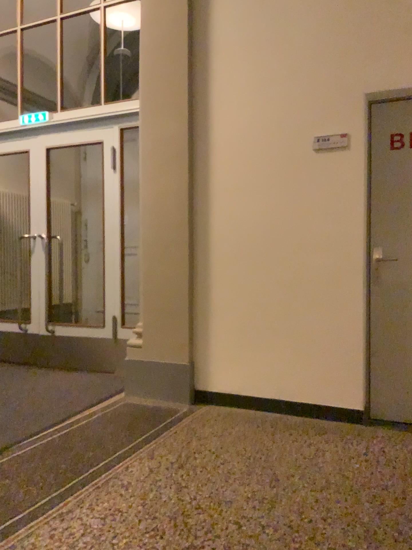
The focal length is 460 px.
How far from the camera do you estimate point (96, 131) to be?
4.16m

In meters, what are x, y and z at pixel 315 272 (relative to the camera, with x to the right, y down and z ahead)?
(0.71, 0.02, 2.95)

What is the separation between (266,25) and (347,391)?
2.42 m

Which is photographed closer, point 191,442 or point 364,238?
point 191,442

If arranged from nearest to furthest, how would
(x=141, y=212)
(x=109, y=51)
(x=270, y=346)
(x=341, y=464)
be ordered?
(x=341, y=464) < (x=270, y=346) < (x=141, y=212) < (x=109, y=51)

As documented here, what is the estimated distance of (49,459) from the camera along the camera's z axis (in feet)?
7.46

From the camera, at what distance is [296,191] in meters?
2.99

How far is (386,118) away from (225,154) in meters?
1.05

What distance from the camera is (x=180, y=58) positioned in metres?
3.22

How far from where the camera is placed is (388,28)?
109 inches

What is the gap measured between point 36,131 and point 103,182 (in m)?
0.91

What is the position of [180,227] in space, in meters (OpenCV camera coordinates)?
(-0.17, -0.29, 3.24)

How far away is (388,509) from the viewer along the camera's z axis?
1843 mm

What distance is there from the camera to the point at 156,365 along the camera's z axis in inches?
131

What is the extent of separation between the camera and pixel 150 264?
3357mm

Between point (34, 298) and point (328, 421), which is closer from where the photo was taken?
point (328, 421)

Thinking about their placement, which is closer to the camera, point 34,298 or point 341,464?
point 341,464

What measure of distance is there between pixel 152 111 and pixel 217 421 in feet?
7.12

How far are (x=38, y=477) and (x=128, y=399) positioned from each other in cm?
119

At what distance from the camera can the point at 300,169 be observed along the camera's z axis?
9.76ft

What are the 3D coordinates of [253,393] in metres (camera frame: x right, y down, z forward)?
(0.32, 0.84, 3.11)

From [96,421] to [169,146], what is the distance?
1898 mm

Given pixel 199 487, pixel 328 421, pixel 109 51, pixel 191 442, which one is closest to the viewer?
pixel 199 487
